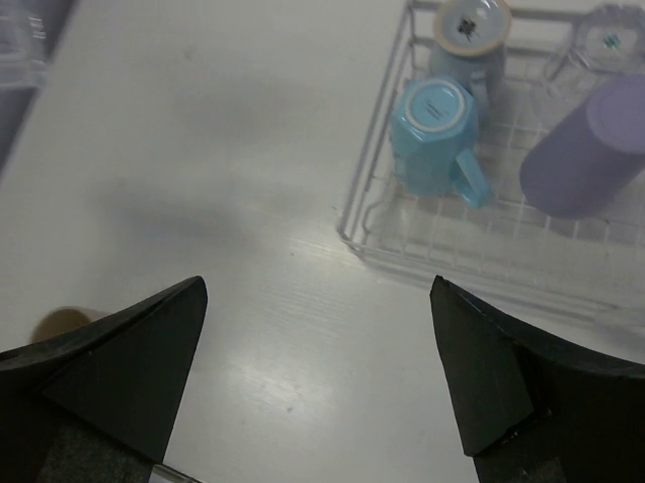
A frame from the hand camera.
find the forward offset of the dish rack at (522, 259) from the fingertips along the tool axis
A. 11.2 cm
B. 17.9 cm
B
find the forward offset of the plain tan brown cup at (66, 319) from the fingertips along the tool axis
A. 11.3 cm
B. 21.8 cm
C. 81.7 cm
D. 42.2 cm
A
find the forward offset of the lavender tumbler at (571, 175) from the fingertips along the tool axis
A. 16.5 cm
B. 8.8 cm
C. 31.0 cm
A
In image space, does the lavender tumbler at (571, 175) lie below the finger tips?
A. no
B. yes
A
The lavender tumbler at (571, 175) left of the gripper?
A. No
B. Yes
A
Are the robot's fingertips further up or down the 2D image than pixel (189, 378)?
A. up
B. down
A
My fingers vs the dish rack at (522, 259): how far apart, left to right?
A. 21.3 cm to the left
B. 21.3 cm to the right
B
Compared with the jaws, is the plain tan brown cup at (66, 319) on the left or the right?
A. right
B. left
B
